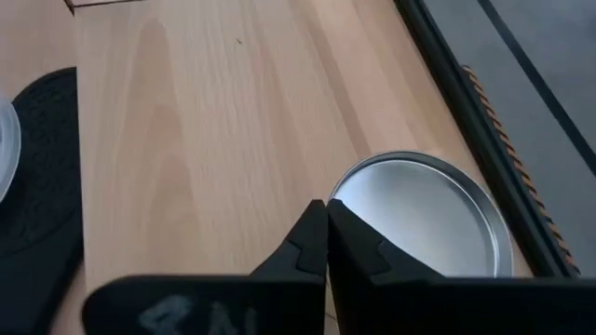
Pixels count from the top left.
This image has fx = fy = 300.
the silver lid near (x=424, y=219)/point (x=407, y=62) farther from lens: Point (x=407, y=62)
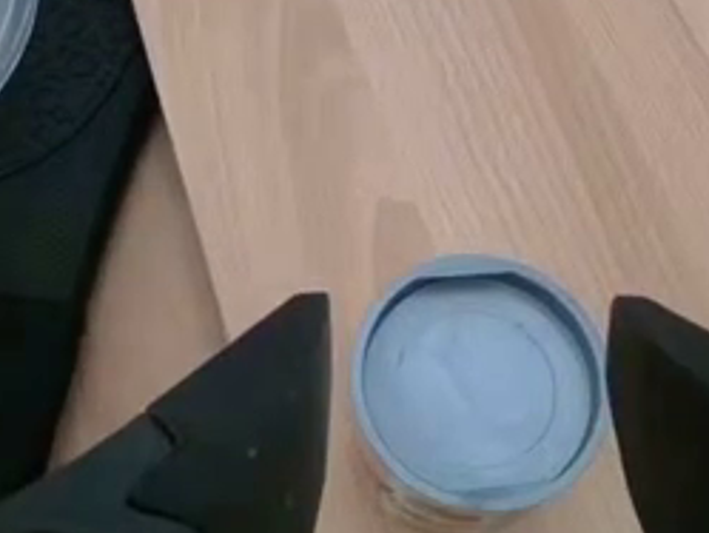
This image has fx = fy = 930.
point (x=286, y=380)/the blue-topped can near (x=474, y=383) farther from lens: The blue-topped can near (x=474, y=383)
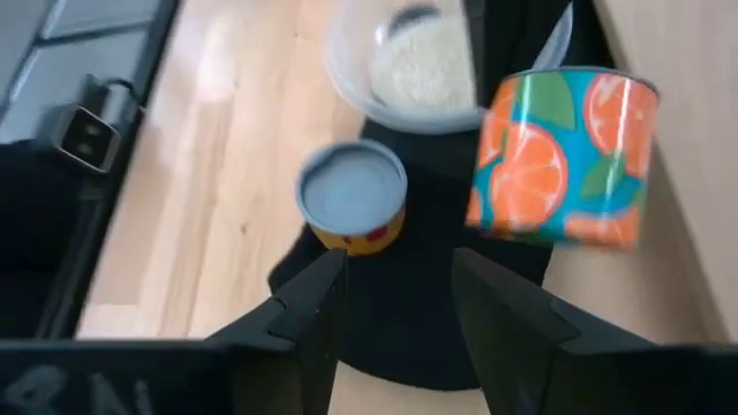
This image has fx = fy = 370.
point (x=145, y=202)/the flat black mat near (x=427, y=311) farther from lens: Point (x=145, y=202)
